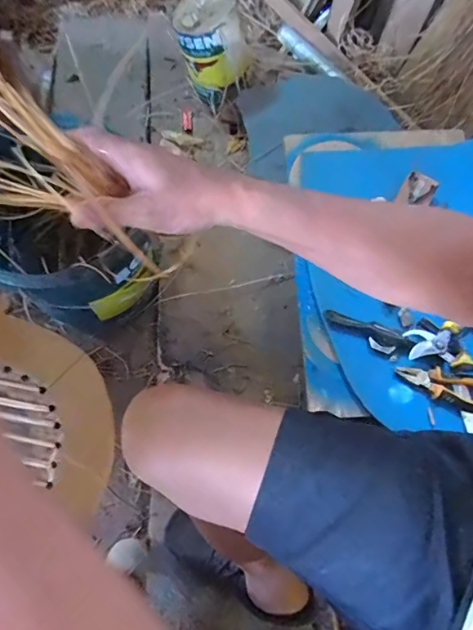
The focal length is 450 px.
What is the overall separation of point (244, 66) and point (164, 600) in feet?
3.975

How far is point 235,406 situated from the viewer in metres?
0.436

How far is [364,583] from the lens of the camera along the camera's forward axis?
410mm

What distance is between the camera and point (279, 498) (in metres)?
0.420

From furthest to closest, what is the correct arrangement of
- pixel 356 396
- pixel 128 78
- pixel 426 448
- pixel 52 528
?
pixel 128 78 → pixel 356 396 → pixel 426 448 → pixel 52 528

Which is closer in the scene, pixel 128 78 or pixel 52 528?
pixel 52 528

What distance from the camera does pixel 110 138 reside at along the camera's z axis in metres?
0.369

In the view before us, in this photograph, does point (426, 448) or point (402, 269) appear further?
point (426, 448)

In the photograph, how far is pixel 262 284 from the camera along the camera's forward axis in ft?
3.254

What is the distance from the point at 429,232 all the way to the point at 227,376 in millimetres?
632

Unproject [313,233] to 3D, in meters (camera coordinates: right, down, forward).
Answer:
(0.063, -0.067, 0.373)

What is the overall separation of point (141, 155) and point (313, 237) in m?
0.153

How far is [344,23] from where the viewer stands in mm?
1197

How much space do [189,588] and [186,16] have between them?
4.022ft

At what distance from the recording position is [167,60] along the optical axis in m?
1.286

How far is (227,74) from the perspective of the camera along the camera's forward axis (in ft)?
3.762

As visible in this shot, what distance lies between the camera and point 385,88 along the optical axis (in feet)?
3.683

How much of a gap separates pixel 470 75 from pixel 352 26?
40.3 centimetres

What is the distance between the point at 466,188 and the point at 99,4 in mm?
1381

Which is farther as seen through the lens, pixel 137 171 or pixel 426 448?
pixel 426 448

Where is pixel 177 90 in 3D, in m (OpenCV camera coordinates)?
(-0.163, -0.624, 1.254)

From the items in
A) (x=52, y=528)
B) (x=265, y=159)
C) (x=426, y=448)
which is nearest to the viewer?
(x=52, y=528)

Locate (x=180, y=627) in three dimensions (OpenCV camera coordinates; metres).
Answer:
(-0.092, 0.520, 0.768)
